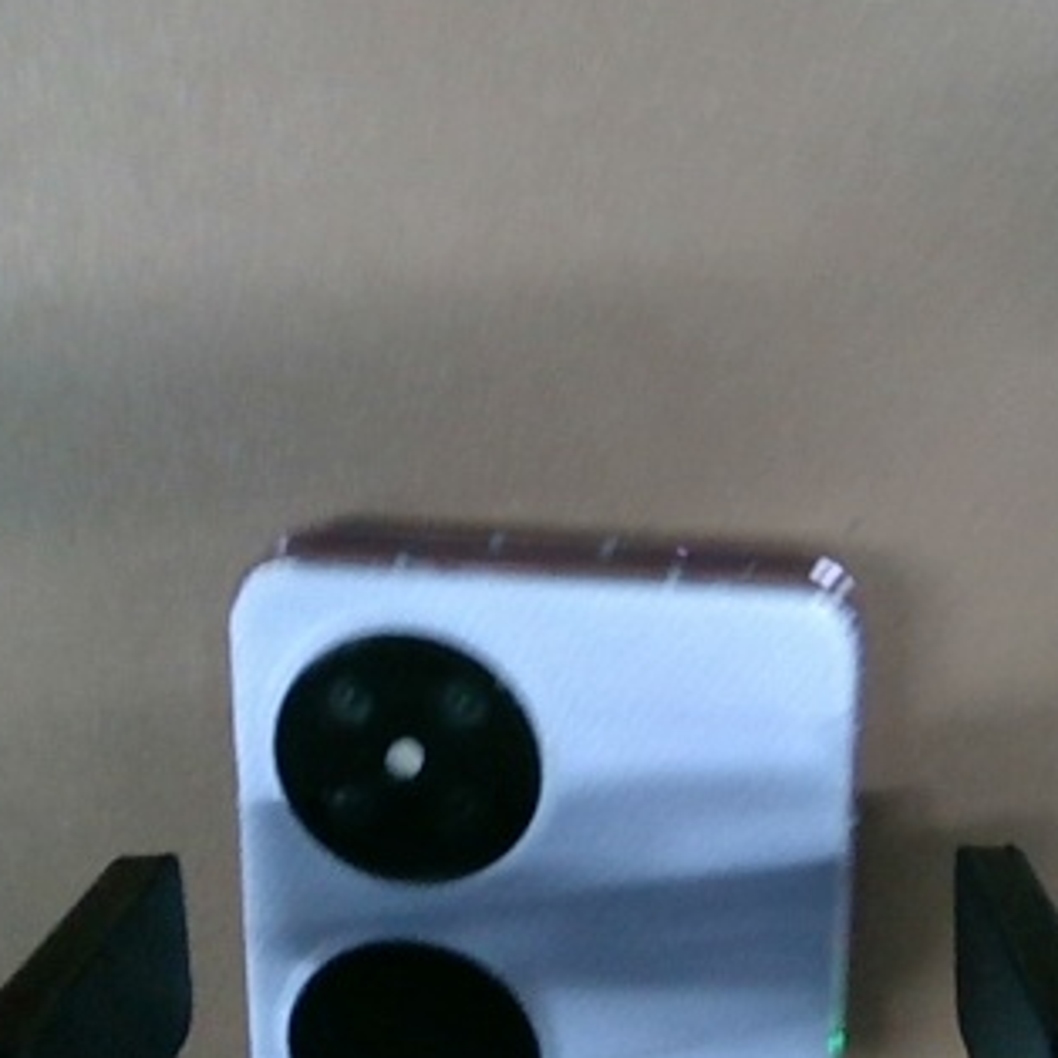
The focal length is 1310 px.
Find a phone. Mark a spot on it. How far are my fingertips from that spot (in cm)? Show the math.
Where the fingertips would meet: at (572, 874), depth ≈ 16.4 cm
Phone: at (550, 763), depth ≈ 15.3 cm
Ahead = object depth - fingertip depth = 15.3 - 16.4 = -1.1 cm
Right of the fingertips ≈ -0.2 cm
Down from the fingertips ≈ -1.7 cm
Straight-line distance = √(ahead² + right² + down²) = √((-1.1)² + (-0.2)² + (-1.7)²) = 2.0 cm
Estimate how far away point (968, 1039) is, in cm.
14.4
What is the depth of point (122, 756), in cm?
17.4
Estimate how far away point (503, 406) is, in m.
0.162
